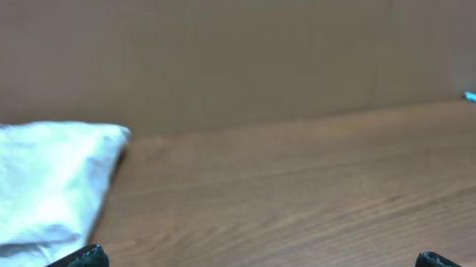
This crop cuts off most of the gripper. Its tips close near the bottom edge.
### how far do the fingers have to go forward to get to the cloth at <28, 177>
29 cm

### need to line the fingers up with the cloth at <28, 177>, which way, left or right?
Left

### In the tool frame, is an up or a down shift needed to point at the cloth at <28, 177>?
Down

